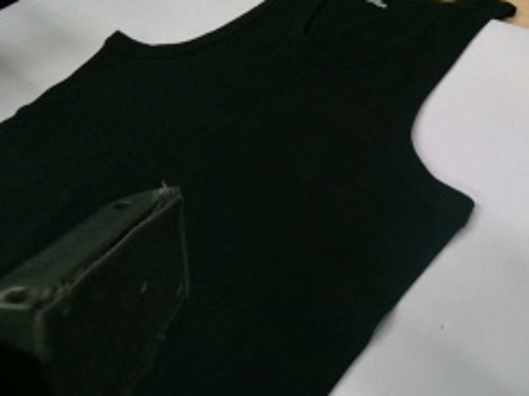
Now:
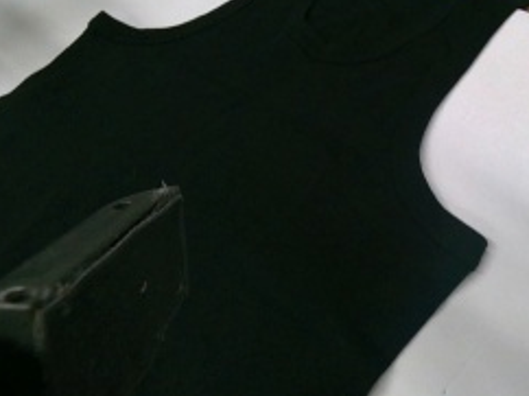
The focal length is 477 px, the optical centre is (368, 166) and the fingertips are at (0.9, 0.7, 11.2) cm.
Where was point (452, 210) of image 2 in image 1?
[442, 179]
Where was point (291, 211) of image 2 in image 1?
[298, 187]
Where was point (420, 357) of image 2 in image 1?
[420, 300]
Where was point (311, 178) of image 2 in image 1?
[315, 160]
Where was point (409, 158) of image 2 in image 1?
[403, 140]
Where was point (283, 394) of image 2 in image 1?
[296, 336]
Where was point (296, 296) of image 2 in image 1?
[304, 256]
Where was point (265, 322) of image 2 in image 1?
[277, 279]
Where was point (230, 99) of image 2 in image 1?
[238, 100]
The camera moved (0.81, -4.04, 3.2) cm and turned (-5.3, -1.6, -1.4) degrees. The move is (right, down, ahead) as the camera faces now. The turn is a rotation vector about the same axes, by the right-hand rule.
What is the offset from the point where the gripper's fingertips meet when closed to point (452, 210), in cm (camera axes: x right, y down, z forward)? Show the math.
Same point in image 1: (442, 179)
Lens distortion: small
Corrected for the turn = (442, 179) rotated by (5.3, 1.6, 1.4) degrees = (456, 137)
Disparity in y = 137 - 210 = -73 px
Pixels from centre = 137 - 166 = -29 px
Depth = (focal length * move down - pixels from centre * move ahead) / disparity = (477 * (-4.04) - (-29) * 3.2) / (-73) = (-1927.08 - (-92.8)) / (-73) = -1834.28 / (-73) = 25.1 cm
Right of the camera = (x - centre x) * depth / focal length = (452 - 368) * 25.1 / 477 = 4.4 cm
Down from the camera = (y - centre y) * depth / focal length = (210 - 166) * 25.1 / 477 = 2.3 cm
Offset = (right, down, depth) - fingertips = (4.4, 2.3, 25.1) - (0.9, 0.7, 11.2) = (3.5, 1.6, 13.9) cm
Between the fingers? no
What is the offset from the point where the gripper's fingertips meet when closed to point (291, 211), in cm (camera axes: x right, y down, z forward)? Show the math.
Same point in image 1: (298, 187)
Lens distortion: small
Corrected for the turn = (298, 187) rotated by (5.3, 1.6, 1.4) degrees = (312, 141)
Disparity in y = 141 - 211 = -70 px
Pixels from centre = 141 - 166 = -25 px
Depth = (focal length * move down - pixels from centre * move ahead) / disparity = (477 * (-4.04) - (-25) * 3.2) / (-70) = (-1927.08 - (-80)) / (-70) = -1847.08 / (-70) = 26.4 cm
Right of the camera = (x - centre x) * depth / focal length = (291 - 368) * 26.4 / 477 = -4.3 cm
Down from the camera = (y - centre y) * depth / focal length = (211 - 166) * 26.4 / 477 = 2.5 cm
Offset = (right, down, depth) - fingertips = (-4.3, 2.5, 26.4) - (0.9, 0.7, 11.2) = (-5.2, 1.8, 15.2) cm
Between the fingers? no
